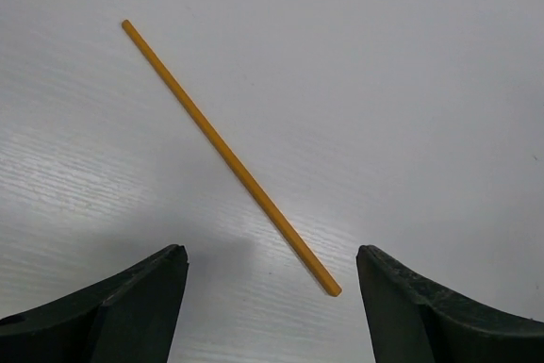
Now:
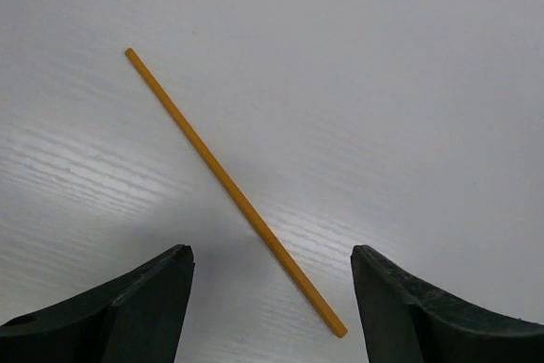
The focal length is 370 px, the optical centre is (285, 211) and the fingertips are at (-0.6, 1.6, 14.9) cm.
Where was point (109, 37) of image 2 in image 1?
[106, 9]
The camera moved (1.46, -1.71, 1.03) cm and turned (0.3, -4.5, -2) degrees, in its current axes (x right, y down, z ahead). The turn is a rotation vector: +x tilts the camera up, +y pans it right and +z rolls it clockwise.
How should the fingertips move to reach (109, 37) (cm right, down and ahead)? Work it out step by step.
Match in image 1: (106, 9)
Lens distortion: small
With the camera's turn undone = (106, 9) rotated by (-0.3, 4.5, 2) degrees = (148, 13)
Parallax in x = 148 − 109 = 39 px
Pixels from centre = 148 − 285 = -137 px
Depth = (focal length × move right − pixels from centre × move ahead) ÷ parallax = (370 × 1.46 − (-137) × 1.03) ÷ 39 = (540.2 − (-141.11)) ÷ 39 = 681.31 ÷ 39 = 17.5 cm
Right of the camera ≈ -8.4 cm
Down from the camera ≈ -8.4 cm
Offset = (right, down, depth) − fingertips = (-8.4, -8.4, 17.5) − (-0.6, 1.6, 14.9) = (-7.8, -10.0, 2.6) cm
Between the fingers? no
